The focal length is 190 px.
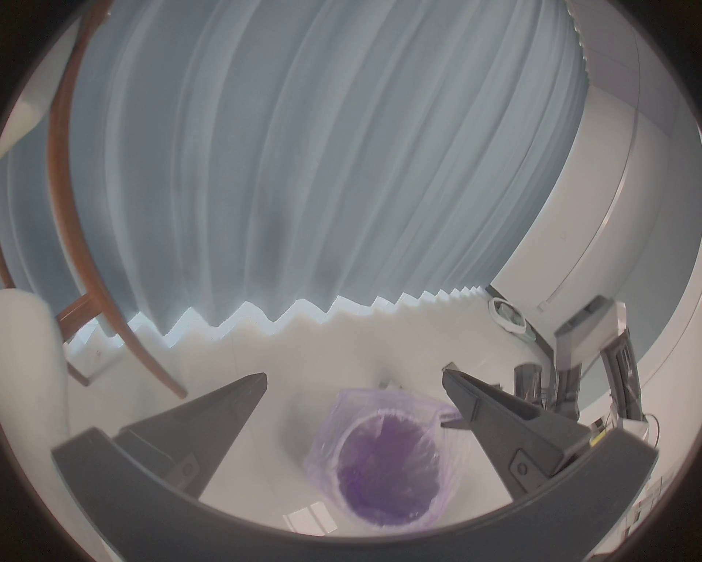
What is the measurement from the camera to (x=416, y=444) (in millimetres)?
301

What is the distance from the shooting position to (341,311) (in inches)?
33.69

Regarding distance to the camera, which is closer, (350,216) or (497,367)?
(350,216)

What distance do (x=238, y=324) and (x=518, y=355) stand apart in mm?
1801

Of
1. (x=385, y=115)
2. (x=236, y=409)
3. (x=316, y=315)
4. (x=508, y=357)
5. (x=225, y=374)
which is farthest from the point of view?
(x=508, y=357)

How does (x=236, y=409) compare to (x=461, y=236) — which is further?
(x=461, y=236)

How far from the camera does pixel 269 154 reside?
1.220 ft

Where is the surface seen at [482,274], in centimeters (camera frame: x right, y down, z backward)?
(116.0, -6.8, -146.9)

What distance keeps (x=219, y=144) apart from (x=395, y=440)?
2.169 ft

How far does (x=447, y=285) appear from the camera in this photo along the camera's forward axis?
1.24 metres

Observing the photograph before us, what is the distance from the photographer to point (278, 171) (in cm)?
39.6

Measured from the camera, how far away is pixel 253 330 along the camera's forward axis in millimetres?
613

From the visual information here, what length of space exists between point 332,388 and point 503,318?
1.56 m

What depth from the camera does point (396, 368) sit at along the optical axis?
27.77 inches

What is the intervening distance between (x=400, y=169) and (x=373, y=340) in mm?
657

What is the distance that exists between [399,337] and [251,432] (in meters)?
0.69

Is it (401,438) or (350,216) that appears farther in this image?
(350,216)

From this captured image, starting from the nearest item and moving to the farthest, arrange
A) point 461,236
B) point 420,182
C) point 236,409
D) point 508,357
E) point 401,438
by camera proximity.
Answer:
point 236,409 < point 401,438 < point 420,182 < point 461,236 < point 508,357

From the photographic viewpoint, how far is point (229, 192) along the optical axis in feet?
1.12

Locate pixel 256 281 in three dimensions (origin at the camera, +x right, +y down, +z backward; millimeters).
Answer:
(-306, -1, -581)

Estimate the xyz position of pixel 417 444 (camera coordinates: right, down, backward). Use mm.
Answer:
(137, 330, -301)

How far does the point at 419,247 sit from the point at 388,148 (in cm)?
47.3

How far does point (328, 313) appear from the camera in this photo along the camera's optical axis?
2.672 feet
